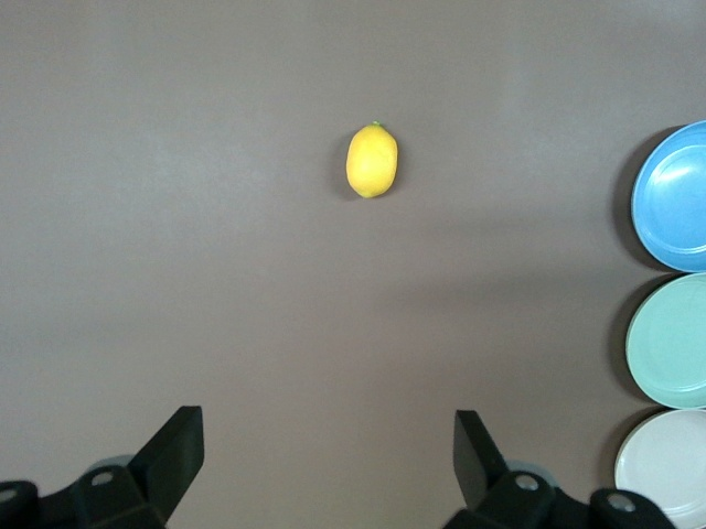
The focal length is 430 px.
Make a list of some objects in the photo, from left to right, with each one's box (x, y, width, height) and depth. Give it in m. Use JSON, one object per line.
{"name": "yellow lemon", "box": [346, 121, 51, 77], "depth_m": 0.502}
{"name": "white plate", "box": [616, 410, 90, 119], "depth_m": 0.626}
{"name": "mint green plate", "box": [627, 273, 79, 136], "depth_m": 0.595}
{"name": "blue plate", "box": [632, 121, 74, 151], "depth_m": 0.567}

